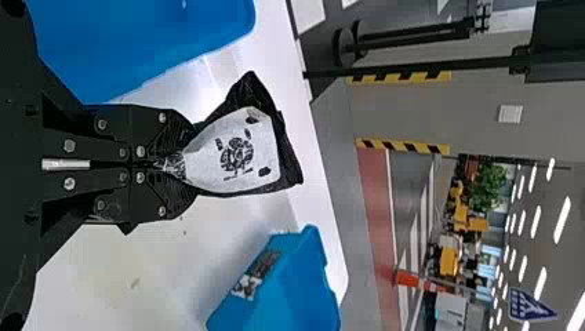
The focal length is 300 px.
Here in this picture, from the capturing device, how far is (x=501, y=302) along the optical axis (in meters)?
7.80

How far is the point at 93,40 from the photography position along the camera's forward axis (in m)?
0.26

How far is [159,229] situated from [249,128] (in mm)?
242

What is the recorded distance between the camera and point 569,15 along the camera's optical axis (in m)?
1.14

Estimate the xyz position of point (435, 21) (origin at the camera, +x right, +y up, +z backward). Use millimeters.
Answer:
(2679, 2697, -5573)

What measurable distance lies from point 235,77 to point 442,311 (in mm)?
9099

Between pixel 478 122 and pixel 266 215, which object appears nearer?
pixel 266 215

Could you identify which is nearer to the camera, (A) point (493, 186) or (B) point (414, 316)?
(B) point (414, 316)

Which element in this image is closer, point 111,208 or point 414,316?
point 111,208

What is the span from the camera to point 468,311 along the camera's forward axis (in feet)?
27.11

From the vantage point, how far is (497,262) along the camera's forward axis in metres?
8.61

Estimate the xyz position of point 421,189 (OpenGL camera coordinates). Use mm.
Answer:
(2574, -507, -5961)

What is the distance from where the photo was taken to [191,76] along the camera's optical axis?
0.35 meters

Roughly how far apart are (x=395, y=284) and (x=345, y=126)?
3.54 m

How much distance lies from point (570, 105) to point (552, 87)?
0.521 feet

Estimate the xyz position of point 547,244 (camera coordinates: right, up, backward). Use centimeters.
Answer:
(543.5, -172.5, -632.3)

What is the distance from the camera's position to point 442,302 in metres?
7.61

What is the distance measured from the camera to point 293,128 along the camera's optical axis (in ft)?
1.80

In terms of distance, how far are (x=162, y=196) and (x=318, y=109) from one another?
2053 millimetres

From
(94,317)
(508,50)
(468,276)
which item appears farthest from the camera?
(468,276)

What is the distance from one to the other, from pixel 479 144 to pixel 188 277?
2.42 meters

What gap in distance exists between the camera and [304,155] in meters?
0.59

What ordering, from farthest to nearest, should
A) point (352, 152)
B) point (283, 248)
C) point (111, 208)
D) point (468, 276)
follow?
point (468, 276) > point (352, 152) > point (283, 248) > point (111, 208)
